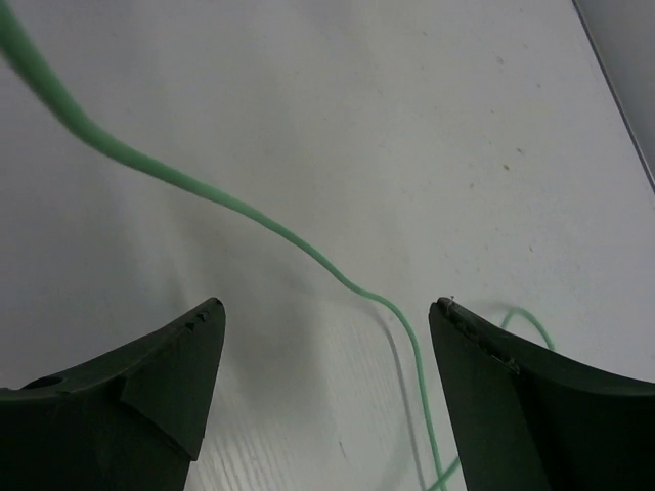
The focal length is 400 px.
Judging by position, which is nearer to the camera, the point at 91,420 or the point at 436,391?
the point at 91,420

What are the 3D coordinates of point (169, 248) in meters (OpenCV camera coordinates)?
(-0.085, 0.000, 0.209)

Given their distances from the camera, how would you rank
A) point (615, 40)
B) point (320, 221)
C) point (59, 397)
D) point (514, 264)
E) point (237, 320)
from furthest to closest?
point (615, 40) → point (514, 264) → point (320, 221) → point (237, 320) → point (59, 397)

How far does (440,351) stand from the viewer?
0.136 metres

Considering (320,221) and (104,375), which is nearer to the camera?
(104,375)

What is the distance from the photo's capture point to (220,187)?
0.227 metres

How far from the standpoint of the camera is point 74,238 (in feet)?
0.628

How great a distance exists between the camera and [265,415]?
8.23 inches

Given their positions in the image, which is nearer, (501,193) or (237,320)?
(237,320)

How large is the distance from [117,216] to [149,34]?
11.2 centimetres

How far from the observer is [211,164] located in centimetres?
22.8

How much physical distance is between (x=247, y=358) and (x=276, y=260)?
56 mm

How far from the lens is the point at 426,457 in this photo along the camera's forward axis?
0.241m

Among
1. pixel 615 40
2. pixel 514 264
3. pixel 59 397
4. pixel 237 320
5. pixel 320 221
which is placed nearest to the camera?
pixel 59 397

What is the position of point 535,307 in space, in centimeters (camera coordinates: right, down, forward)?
(15.7, 4.6, 30.9)

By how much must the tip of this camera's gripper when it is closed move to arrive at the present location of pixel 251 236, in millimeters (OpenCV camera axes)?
(-44, -30, 80)

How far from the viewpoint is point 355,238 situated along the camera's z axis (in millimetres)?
256

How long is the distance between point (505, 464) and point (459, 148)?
0.267 meters

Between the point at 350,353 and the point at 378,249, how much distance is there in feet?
0.226

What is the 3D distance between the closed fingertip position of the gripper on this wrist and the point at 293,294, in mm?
85

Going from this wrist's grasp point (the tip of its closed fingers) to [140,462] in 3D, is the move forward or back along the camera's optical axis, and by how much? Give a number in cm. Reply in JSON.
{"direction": "back", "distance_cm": 6.6}

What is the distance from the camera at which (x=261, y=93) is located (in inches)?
9.94

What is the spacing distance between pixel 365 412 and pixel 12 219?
20.5cm

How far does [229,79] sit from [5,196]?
13.4 centimetres

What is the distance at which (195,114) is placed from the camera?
0.759 ft

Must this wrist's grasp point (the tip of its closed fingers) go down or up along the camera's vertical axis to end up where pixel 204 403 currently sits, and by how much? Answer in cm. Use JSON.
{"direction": "down", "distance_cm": 2.4}

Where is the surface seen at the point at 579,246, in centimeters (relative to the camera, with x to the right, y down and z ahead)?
(21.6, -0.2, 34.9)
